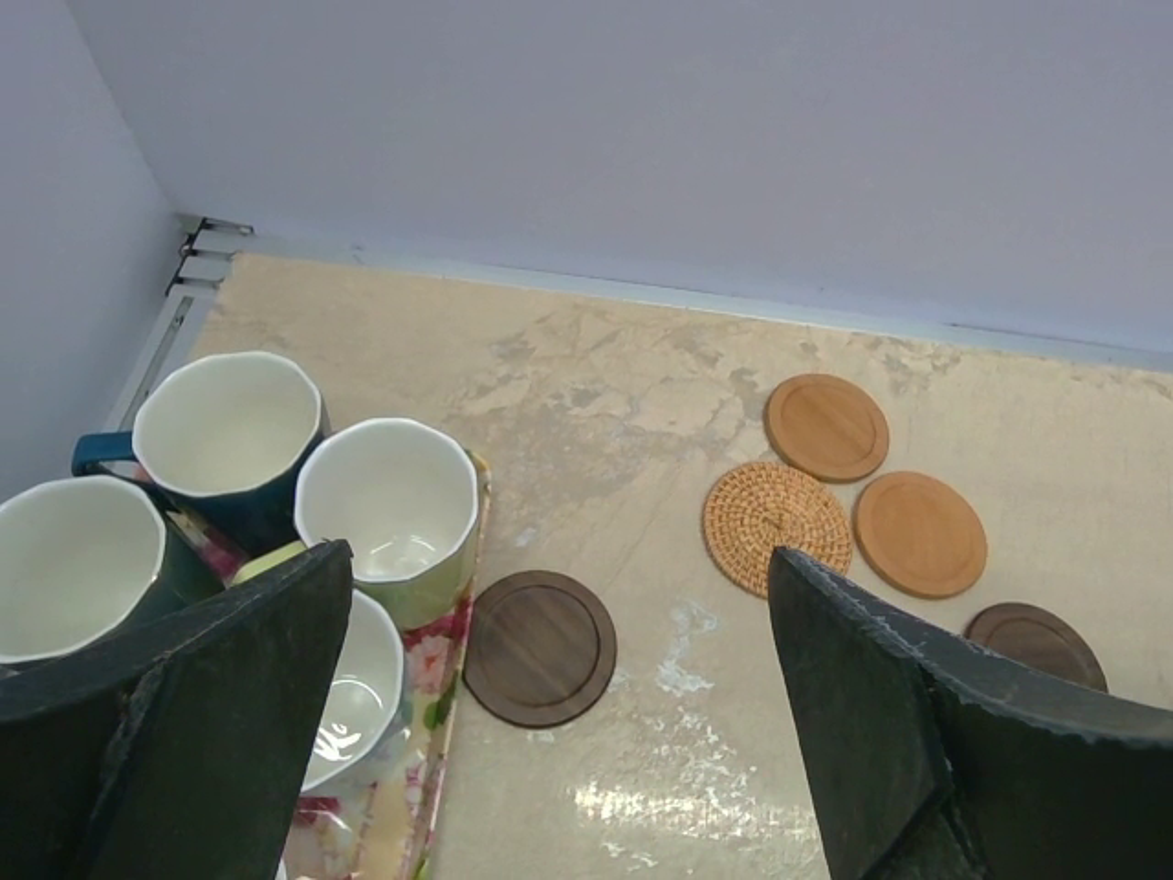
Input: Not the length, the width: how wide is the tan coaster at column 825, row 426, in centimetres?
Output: 8.8 cm or so.
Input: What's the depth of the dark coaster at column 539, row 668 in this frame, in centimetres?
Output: 40.2 cm, roughly.
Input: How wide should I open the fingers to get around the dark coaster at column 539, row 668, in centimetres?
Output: I'd put it at 8.3 cm.
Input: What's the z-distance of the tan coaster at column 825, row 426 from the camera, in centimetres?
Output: Its depth is about 51.1 cm.
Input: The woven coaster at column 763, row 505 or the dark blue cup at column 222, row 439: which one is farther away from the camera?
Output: The more distant is the woven coaster.
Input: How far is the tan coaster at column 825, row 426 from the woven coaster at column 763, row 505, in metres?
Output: About 0.085 m apart.
